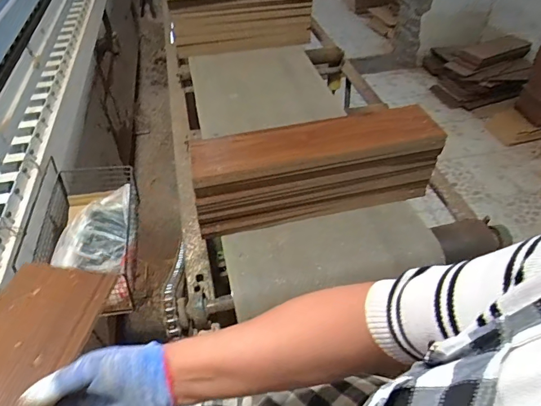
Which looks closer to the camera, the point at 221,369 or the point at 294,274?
the point at 221,369

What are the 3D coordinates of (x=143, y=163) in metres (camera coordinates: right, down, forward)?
(-0.667, -0.207, 2.177)

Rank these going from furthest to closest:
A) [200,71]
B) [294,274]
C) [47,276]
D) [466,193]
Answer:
[466,193], [200,71], [294,274], [47,276]

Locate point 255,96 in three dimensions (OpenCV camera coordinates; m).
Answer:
(-0.050, -0.344, 1.336)

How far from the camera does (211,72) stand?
1.366m

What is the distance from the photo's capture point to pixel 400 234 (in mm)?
810

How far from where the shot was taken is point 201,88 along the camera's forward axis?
52.11 inches

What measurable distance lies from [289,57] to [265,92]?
185 millimetres

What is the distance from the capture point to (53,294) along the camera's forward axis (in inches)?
17.61

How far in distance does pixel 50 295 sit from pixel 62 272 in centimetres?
3.1

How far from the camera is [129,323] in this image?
1.463 metres

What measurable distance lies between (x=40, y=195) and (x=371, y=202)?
0.618 meters

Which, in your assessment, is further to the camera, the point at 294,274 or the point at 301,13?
the point at 301,13

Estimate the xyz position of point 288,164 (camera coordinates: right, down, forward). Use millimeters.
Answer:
(33, -69, 740)

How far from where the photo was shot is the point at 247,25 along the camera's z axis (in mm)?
1543

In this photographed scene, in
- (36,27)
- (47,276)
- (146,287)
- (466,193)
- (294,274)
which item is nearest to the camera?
(47,276)

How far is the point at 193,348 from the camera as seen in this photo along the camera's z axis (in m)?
0.397

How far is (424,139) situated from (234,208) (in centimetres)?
38.5

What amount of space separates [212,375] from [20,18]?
106.9 centimetres

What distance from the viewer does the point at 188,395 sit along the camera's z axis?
38.8 centimetres

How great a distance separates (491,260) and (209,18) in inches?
54.83

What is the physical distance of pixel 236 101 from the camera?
130.4 centimetres

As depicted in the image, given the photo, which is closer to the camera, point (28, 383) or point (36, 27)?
point (28, 383)
